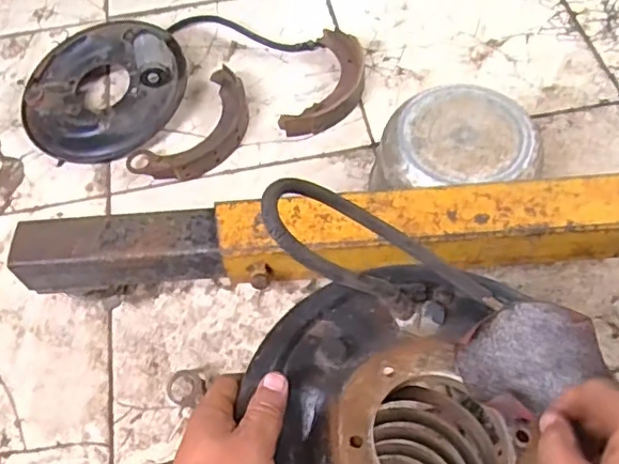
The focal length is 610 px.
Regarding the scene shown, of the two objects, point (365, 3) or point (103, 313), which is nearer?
point (103, 313)

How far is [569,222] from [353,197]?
0.753ft

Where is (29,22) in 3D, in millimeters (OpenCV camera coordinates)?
(-508, -379, 1123)

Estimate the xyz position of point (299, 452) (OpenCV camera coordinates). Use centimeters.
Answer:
(-0.6, 14.9, 41.6)

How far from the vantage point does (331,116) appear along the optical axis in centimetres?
94.2

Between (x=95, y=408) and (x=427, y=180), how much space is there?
48.8 cm

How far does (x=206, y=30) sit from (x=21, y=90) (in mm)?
324

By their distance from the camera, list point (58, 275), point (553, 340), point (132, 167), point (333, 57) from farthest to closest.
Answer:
point (333, 57) > point (132, 167) > point (58, 275) > point (553, 340)

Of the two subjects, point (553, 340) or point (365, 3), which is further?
point (365, 3)

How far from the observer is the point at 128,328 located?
803 millimetres

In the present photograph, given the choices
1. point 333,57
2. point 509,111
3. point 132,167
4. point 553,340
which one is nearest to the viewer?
point 553,340

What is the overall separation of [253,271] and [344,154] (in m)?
0.317

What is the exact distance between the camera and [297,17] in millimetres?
1078

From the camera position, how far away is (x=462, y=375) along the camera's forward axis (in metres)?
0.438

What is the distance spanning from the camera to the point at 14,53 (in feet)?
3.544

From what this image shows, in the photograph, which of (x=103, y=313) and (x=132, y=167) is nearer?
(x=103, y=313)

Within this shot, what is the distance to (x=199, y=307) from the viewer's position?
2.650 ft

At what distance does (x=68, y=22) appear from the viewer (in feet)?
3.655

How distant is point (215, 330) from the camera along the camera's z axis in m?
0.792

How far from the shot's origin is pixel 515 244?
2.155 ft

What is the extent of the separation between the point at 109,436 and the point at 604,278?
2.132ft

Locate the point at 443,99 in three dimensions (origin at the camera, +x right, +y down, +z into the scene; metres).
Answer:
(0.175, -0.173, 0.803)

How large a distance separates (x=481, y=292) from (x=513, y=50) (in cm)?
66.7
